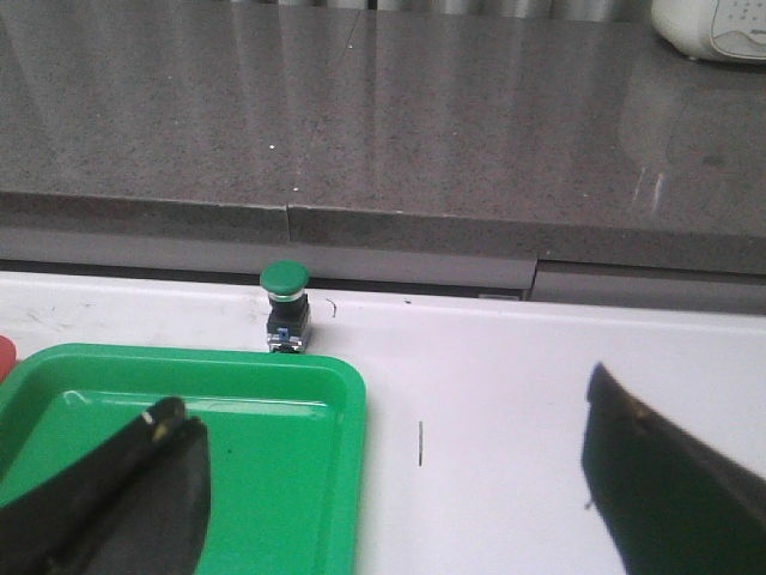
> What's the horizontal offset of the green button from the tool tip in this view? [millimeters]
That's 80 mm to the left.
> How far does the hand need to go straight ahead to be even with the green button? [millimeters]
That'd be 336 mm.
